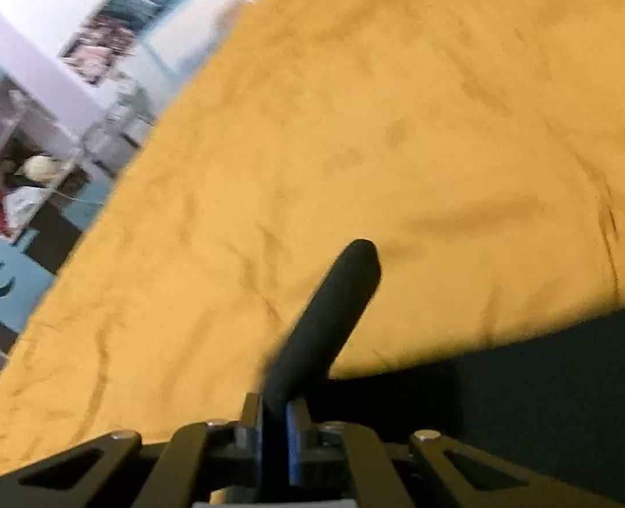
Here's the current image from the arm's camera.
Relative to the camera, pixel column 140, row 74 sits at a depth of 1911 mm.
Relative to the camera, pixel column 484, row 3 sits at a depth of 679 mm.
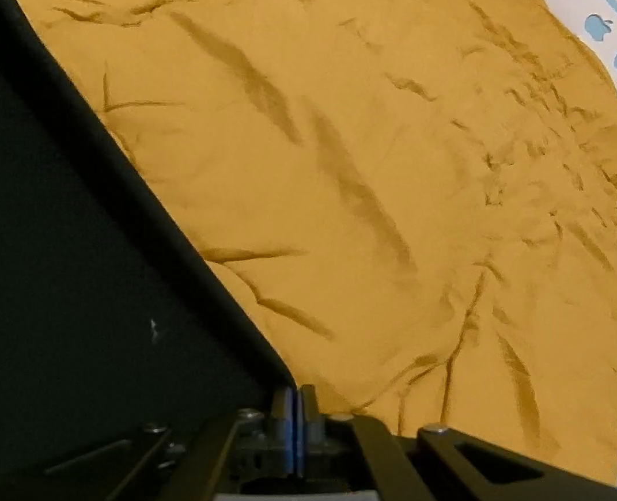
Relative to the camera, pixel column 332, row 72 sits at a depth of 349 mm.
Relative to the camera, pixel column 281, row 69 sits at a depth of 310 mm.
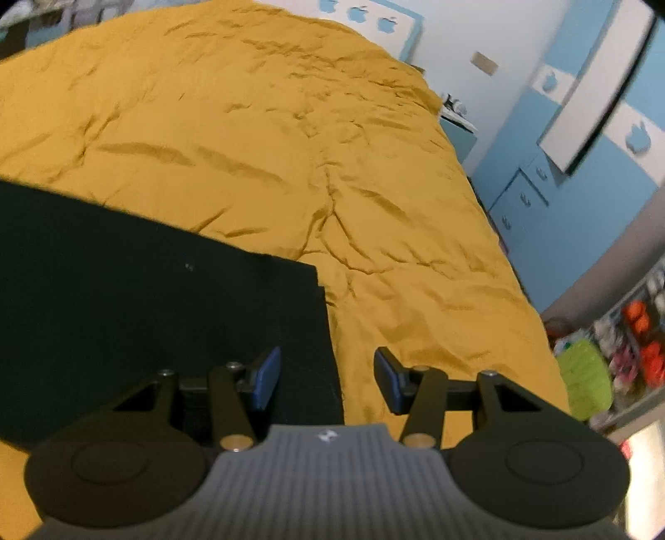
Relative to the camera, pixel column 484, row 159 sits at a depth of 1799 mm.
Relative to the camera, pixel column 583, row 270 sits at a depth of 965 mm.
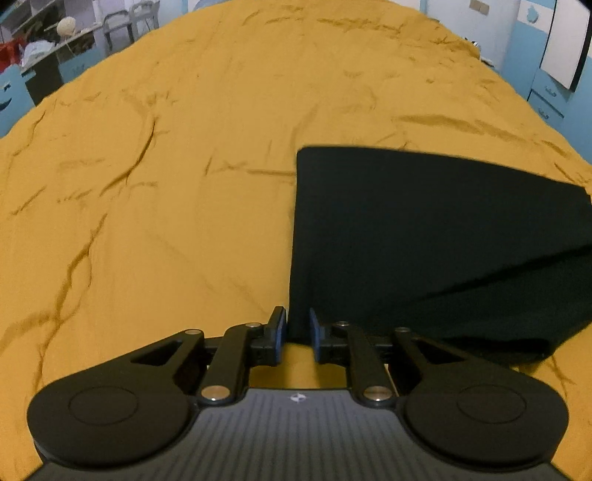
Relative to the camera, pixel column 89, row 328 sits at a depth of 133 mm.
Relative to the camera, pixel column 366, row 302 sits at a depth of 157 mm.
